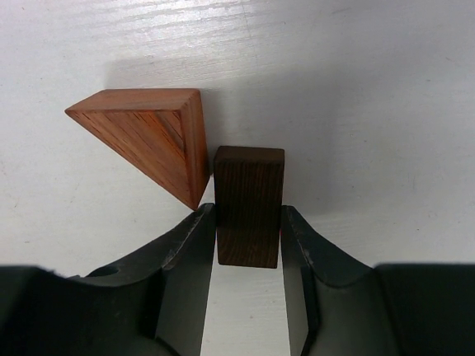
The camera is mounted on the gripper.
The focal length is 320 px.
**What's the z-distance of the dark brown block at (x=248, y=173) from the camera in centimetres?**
13.5

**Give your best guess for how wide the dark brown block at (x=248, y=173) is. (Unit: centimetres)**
2.8

